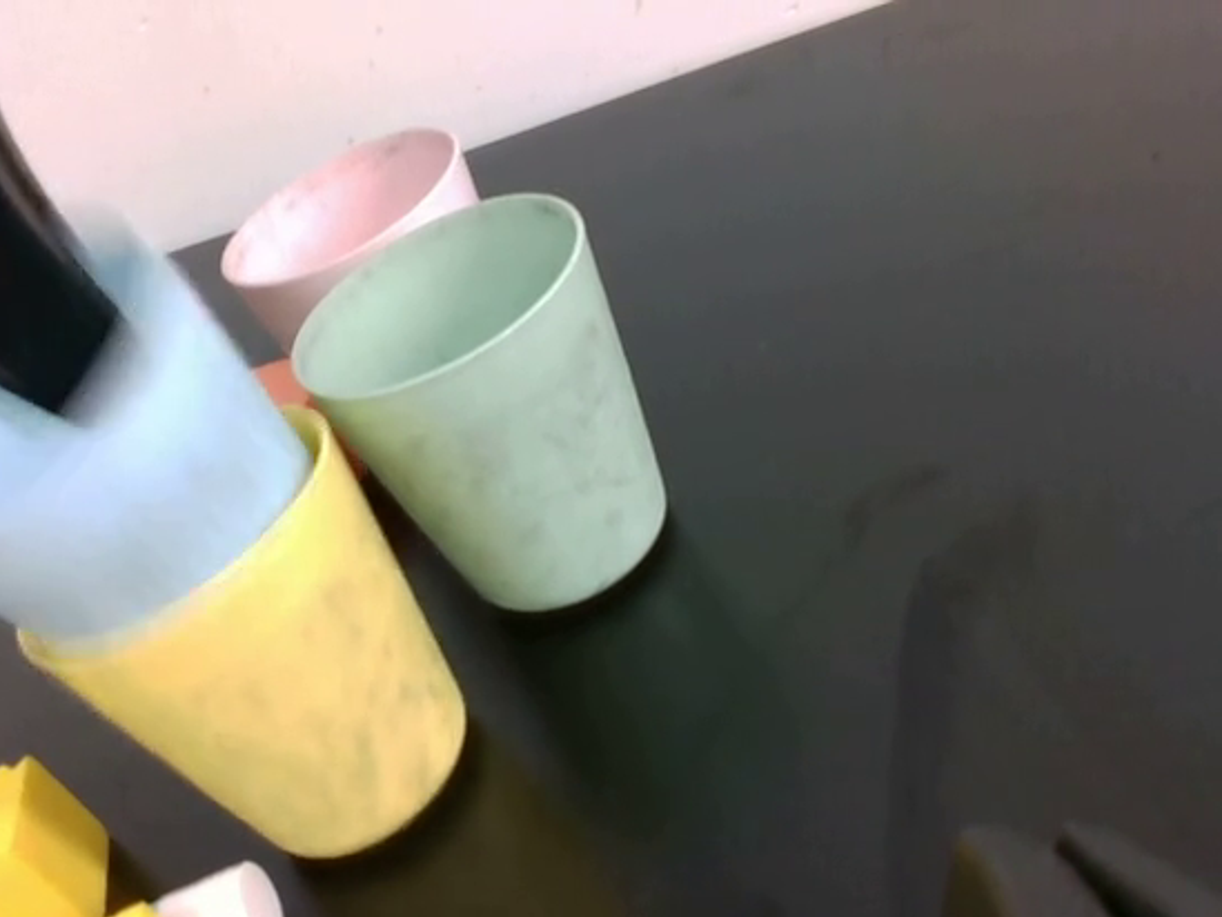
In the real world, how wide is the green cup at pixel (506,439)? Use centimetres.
Somewhere near 6.6 cm.
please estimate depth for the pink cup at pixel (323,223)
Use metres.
The camera is 0.421 m from the pink cup at pixel (323,223).
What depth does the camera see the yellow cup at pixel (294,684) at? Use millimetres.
Roughly 275 mm.
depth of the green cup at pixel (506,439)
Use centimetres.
Depth: 31.0 cm.
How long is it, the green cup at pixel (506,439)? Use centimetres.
I'd put the green cup at pixel (506,439) at 10.5 cm.
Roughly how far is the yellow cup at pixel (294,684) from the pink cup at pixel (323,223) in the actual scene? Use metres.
Around 0.195 m.
